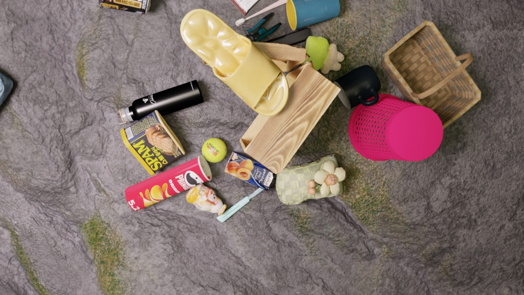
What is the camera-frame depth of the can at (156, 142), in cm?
113.1
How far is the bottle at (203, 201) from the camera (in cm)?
119.2
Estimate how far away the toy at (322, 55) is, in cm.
116.2
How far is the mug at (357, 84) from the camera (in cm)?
114.7
